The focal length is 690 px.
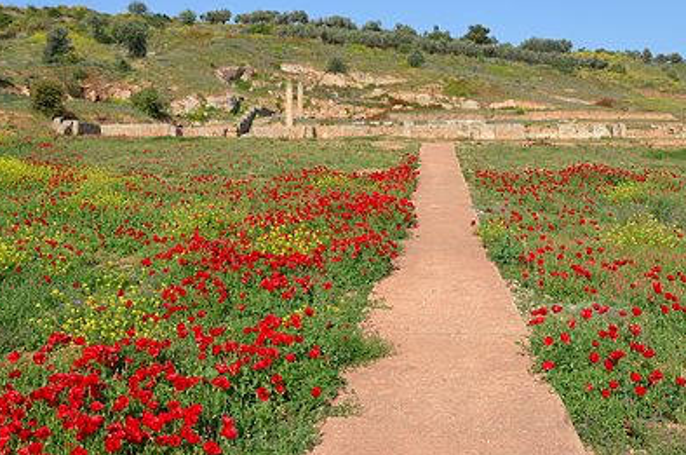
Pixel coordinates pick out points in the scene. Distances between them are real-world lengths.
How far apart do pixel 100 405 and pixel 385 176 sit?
1244 cm

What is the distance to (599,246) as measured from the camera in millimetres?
9776

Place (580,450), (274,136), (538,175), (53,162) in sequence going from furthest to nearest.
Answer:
(274,136) → (53,162) → (538,175) → (580,450)

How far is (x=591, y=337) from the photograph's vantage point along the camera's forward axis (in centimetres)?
598

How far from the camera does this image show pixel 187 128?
33.5 metres

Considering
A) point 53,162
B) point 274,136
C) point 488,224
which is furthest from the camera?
point 274,136

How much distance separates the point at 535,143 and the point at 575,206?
16335 mm

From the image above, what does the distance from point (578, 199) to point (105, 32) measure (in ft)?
206

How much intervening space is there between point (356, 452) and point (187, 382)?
3.83ft

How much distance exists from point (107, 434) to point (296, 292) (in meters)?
3.37

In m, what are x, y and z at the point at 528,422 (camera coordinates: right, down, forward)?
(1.28, 1.34, 4.76)

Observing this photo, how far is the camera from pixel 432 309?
24.3ft

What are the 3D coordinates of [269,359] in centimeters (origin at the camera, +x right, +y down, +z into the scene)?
(-51, 94, 509)

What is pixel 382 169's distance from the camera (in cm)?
1947

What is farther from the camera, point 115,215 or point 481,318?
point 115,215

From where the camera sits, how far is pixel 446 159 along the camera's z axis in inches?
899

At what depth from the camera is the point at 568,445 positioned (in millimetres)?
4421

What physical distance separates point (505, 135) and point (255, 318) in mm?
27837

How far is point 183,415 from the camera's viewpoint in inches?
168

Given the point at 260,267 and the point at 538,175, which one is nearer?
the point at 260,267

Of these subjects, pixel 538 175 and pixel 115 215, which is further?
pixel 538 175

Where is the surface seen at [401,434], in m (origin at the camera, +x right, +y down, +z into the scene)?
(0.40, 1.37, 4.68)

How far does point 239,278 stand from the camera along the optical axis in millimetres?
7806
